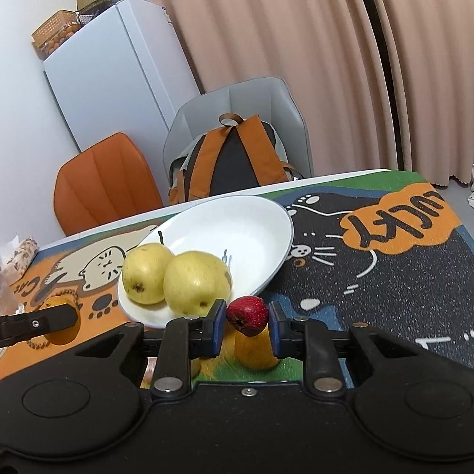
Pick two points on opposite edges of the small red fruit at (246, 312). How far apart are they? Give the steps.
True size: about 1.9 cm
Opposite edges: (234, 300), (263, 329)
Apparent size = sqrt((263 - 234)^2 + (329 - 300)^2) = 41 px
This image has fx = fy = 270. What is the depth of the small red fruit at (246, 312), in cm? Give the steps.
Depth = focal length * true size / apparent size = 270 * 1.9 / 41 = 12.5 cm
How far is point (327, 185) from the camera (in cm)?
38.6
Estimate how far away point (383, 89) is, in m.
1.103
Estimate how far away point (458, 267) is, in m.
0.197
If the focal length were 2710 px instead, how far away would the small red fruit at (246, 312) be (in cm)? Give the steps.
Depth = focal length * true size / apparent size = 2710 * 1.9 / 41 = 125.6 cm
